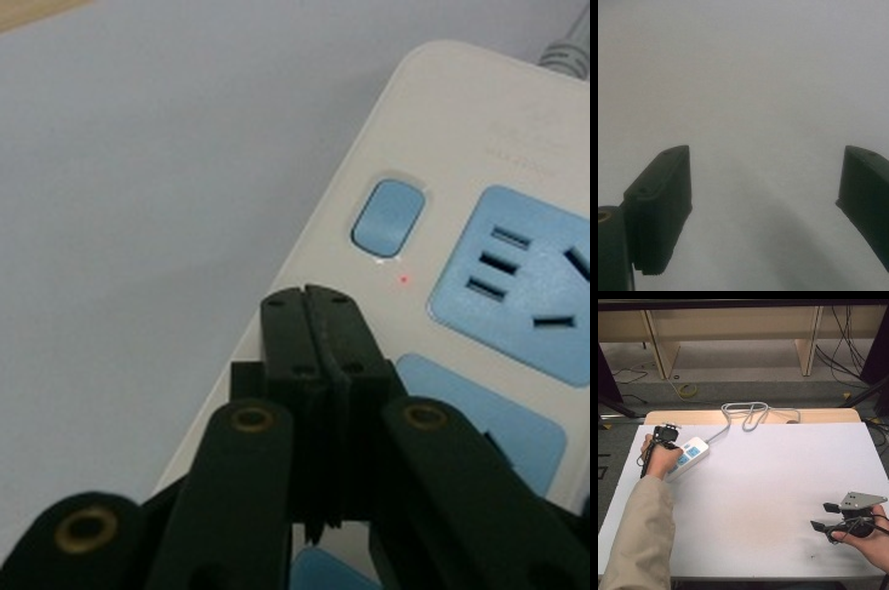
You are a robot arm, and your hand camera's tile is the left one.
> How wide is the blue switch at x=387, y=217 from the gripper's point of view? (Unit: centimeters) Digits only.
1.2
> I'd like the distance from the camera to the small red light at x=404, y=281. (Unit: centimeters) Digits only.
11.2
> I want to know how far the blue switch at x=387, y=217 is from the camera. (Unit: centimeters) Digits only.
11.7
